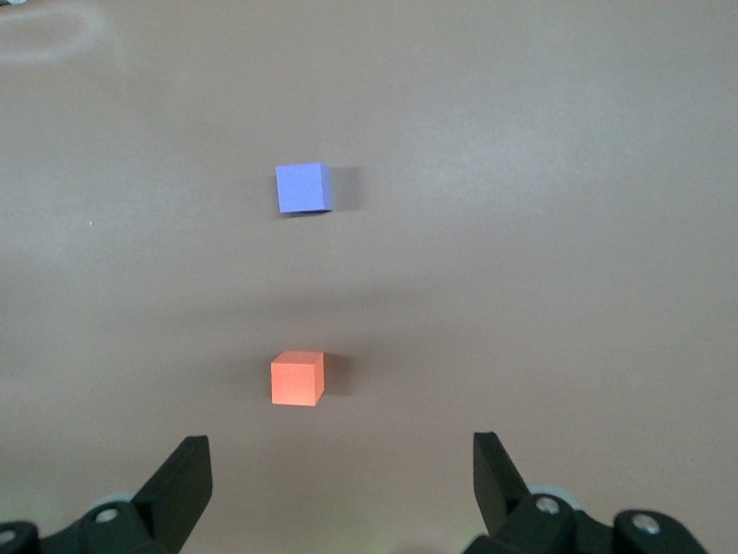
<question>Please report the distance between the lens and the point at (358, 49).</question>
<answer>Its depth is about 60.7 cm.</answer>
<question>Please report the distance between the lens and the point at (272, 174).</question>
<answer>Its depth is about 64.5 cm.</answer>
<question>Please report the distance between the lens and the point at (709, 342).</question>
<answer>Its depth is about 60.5 cm.</answer>
<question>Please report the distance between the lens and the point at (243, 104).</question>
<answer>Its depth is about 63.6 cm.</answer>
<question>Please report the distance between the lens and the point at (315, 371).</question>
<answer>Its depth is about 62.4 cm.</answer>
<question>Please report the distance between the lens and the point at (208, 155).</question>
<answer>Its depth is about 65.2 cm.</answer>
